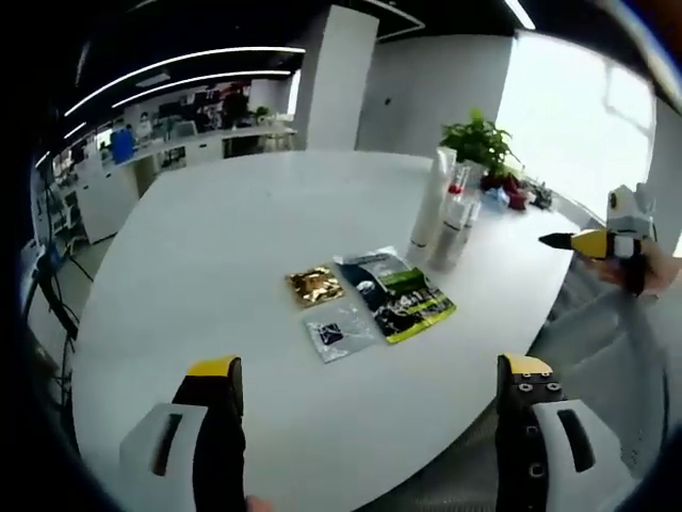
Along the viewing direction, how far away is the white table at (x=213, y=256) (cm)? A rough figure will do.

The depth is 30 cm.

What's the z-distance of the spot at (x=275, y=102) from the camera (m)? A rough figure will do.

The camera is 4.37 m from the spot at (x=275, y=102).

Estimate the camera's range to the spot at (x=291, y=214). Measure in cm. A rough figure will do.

Looks like 44 cm.

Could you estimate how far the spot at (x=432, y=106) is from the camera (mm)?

2206 mm from the camera.

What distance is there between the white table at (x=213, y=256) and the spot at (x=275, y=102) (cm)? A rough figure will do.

About 609 cm.

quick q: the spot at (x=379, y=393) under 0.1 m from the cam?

no

